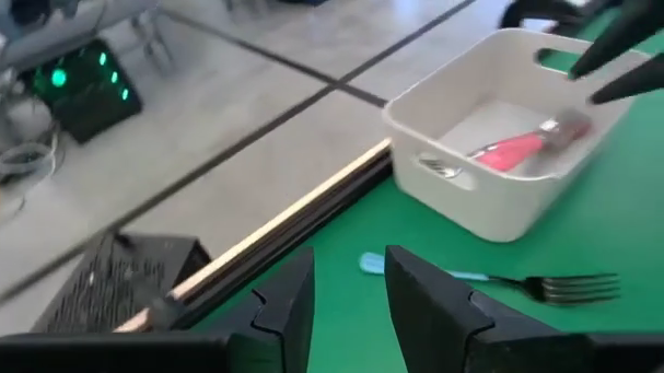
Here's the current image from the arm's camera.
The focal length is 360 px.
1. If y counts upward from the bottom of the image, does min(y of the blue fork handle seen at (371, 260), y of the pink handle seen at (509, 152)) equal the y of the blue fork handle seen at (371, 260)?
Yes
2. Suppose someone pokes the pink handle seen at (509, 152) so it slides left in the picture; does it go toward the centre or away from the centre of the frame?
Toward the centre
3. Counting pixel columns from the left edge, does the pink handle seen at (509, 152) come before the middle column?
No
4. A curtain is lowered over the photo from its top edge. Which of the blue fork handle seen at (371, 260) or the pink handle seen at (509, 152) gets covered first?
The pink handle
